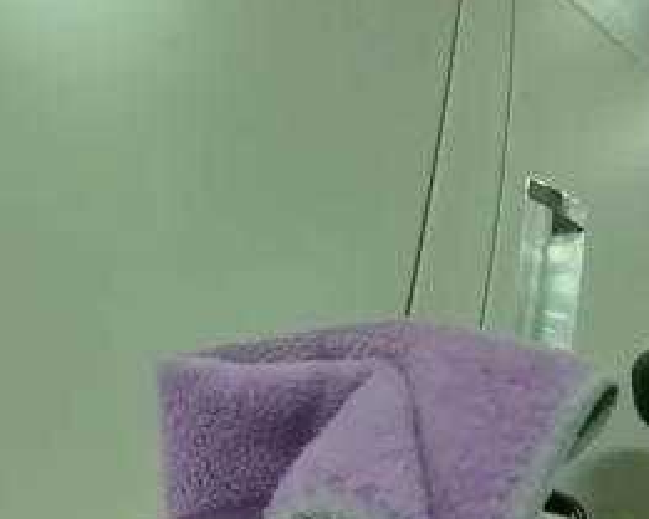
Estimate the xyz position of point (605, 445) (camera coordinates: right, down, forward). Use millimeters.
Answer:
(136, 88, 138)

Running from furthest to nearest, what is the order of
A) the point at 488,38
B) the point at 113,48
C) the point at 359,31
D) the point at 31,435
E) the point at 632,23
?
the point at 632,23
the point at 488,38
the point at 359,31
the point at 113,48
the point at 31,435

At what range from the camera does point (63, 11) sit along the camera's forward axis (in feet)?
0.331

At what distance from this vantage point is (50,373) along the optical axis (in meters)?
0.086

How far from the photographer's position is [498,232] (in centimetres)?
13.4

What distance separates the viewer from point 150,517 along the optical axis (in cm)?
8.6

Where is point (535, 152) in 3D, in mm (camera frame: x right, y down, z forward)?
(91, -49, 148)

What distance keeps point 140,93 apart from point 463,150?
11.1 centimetres

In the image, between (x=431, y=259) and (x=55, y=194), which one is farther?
(x=431, y=259)

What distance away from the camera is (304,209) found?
0.113m

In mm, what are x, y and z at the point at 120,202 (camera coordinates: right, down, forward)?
(-56, -17, 99)

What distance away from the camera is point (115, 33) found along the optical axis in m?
0.105

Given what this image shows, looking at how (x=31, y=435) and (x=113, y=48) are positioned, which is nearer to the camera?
(x=31, y=435)

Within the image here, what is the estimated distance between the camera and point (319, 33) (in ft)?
0.411

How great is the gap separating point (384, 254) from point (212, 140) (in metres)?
0.063

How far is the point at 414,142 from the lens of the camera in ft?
0.422

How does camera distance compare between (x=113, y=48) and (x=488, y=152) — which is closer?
(x=113, y=48)

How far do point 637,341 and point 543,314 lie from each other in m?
0.080

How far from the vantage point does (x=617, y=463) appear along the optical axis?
14.0 cm

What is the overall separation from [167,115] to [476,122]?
11.1cm

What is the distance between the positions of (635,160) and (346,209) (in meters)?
0.188

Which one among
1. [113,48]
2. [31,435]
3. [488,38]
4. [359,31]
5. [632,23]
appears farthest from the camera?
[632,23]

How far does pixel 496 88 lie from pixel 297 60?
0.086 m
